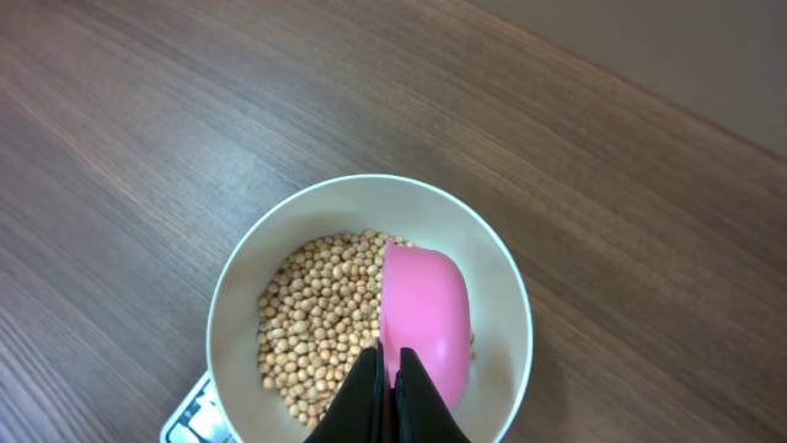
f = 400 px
| left or right from the fingertips to the bowl located at (507, 289) | right |
| the bowl located at (507, 289) forward separation from fingertips along the tool axis (meters) | 0.113 |
